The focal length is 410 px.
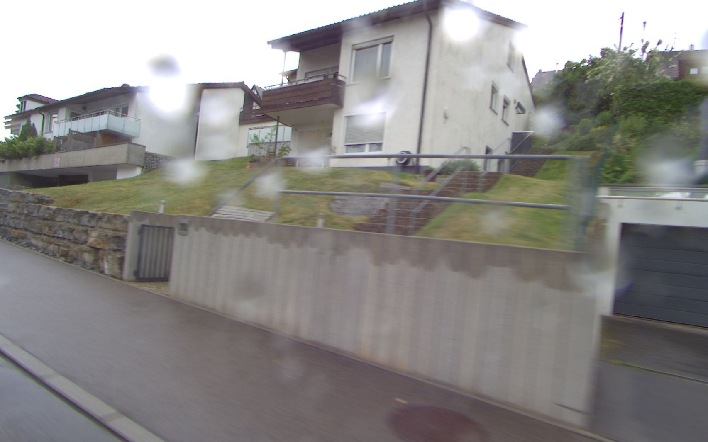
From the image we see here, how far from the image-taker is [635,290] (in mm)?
9230

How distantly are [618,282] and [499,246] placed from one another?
6.89m

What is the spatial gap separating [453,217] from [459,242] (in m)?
2.05

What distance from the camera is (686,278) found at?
878 cm

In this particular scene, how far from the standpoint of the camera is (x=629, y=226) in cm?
948

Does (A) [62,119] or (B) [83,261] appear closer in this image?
(B) [83,261]

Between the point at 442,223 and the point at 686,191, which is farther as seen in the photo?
the point at 686,191

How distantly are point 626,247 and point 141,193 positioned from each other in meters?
12.8

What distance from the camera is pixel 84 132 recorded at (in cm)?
2811

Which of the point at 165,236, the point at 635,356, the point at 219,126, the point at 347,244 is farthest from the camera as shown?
the point at 219,126

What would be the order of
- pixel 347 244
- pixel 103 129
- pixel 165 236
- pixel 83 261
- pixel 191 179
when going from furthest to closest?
pixel 103 129
pixel 191 179
pixel 83 261
pixel 165 236
pixel 347 244

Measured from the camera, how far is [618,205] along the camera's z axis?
939 cm

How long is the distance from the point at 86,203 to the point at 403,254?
10611 mm

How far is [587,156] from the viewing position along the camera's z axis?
3.73 m

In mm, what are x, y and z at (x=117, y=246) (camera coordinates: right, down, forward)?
(-4563, 478, 8125)

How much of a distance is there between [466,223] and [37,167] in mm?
28552

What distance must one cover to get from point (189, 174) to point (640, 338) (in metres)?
15.1

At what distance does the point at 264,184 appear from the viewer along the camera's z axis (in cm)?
1083

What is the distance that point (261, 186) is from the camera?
1063cm

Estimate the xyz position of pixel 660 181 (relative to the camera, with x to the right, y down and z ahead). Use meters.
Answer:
(7.28, -0.91, 9.48)

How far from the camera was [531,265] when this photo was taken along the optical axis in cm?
377

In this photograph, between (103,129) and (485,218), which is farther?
(103,129)

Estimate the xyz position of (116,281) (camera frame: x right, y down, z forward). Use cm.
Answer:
(-431, 106, 761)
